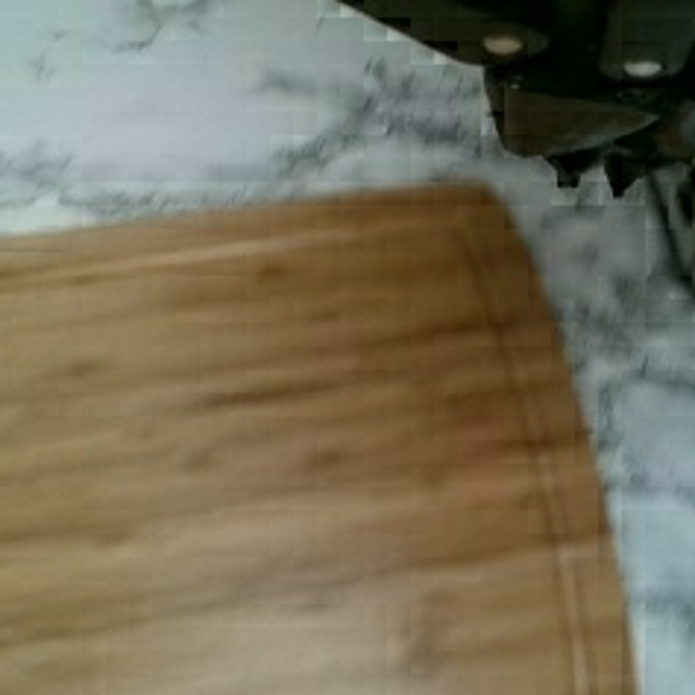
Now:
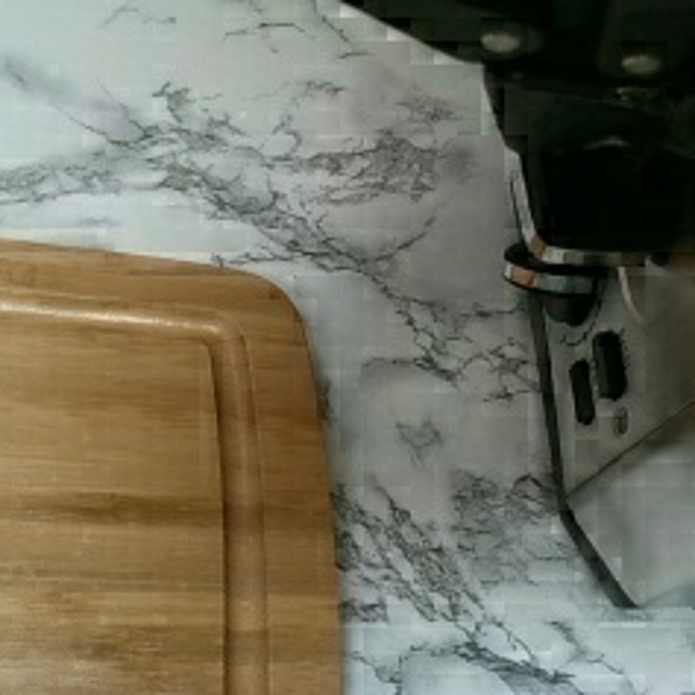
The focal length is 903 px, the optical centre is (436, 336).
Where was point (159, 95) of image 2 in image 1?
[368, 72]
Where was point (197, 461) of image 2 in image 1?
[469, 299]
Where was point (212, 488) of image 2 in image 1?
[481, 313]
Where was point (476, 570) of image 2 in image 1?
[635, 333]
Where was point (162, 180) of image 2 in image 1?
[389, 128]
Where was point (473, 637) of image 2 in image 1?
[642, 369]
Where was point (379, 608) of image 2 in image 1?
[585, 365]
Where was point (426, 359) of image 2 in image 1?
[580, 209]
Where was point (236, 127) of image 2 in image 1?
[421, 81]
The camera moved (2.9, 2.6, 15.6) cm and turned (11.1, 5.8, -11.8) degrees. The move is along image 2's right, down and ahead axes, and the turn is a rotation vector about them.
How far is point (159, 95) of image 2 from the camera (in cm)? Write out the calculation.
In image 1: (368, 72)
Lens distortion: small
With the camera's turn undone = (368, 72) rotated by (-11.1, -5.8, 11.8) degrees = (316, 234)
Disparity in x = 316 − 159 = 157 px
Pixels from centre = 316 − 436 = -120 px
Depth = (focal length × move right − pixels from centre × move ahead) / disparity = (903 × 2.9 − (-120) × 15.6) / 157 = (2618.7 − (-1872)) / 157 = 4490.7 / 157 = 28.6 cm
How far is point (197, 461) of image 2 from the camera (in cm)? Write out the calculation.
In image 1: (469, 299)
Lens distortion: small
With the camera's turn undone = (469, 299) rotated by (-11.1, -5.8, 11.8) degrees = (366, 472)
Disparity in x = 366 − 197 = 169 px
Pixels from centre = 366 − 436 = -70 px
Depth = (focal length × move right − pixels from centre × move ahead) / disparity = (903 × 2.9 − (-70) × 15.6) / 169 = (2618.7 − (-1092)) / 169 = 3710.7 / 169 = 22.0 cm
